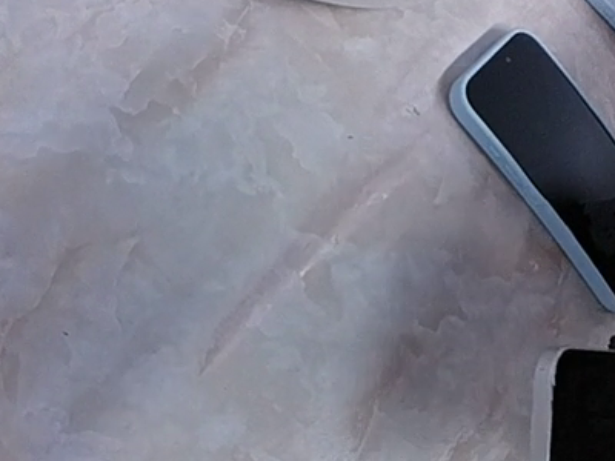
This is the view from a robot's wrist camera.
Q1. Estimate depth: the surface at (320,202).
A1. Somewhere near 0.218 meters.

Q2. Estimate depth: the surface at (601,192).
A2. Somewhere near 0.256 meters.

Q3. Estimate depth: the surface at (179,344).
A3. Somewhere near 0.191 meters.

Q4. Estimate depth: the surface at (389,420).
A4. Somewhere near 0.209 meters.

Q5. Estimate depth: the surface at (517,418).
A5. Somewhere near 0.228 meters.

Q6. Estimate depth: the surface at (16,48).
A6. Somewhere near 0.192 meters.

